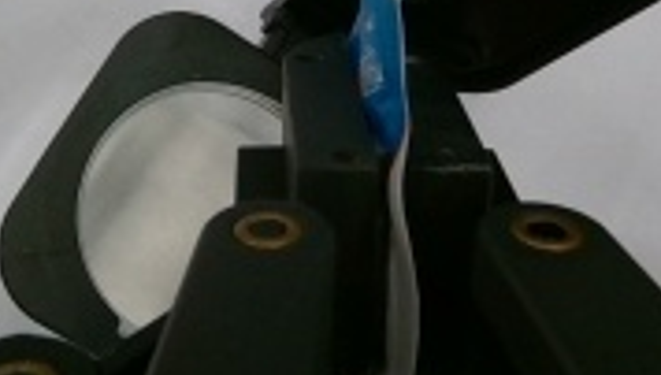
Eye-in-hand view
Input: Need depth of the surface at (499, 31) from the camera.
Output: Approximately 6.2 inches
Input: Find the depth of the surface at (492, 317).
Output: Approximately 3.0 inches
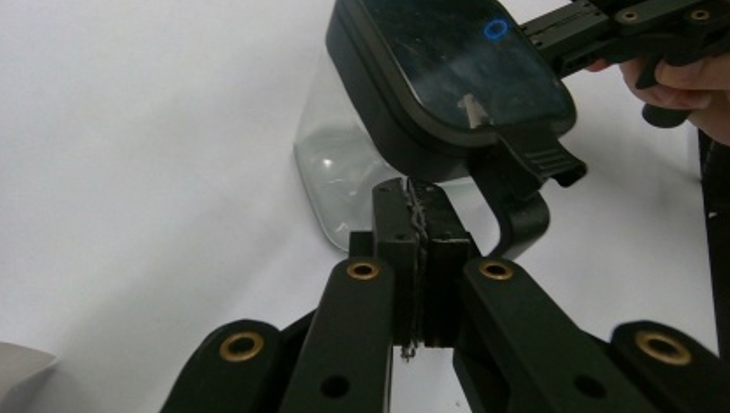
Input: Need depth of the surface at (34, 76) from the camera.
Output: Approximately 6.3 inches
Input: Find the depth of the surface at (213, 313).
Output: Approximately 5.5 inches
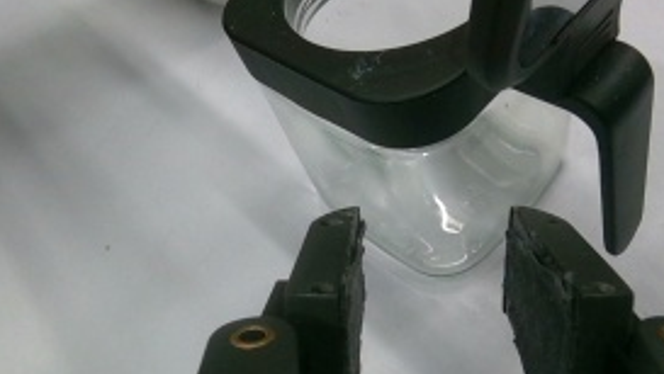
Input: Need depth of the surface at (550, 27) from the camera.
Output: Approximately 3.0 inches
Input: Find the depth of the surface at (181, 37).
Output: Approximately 11.7 inches
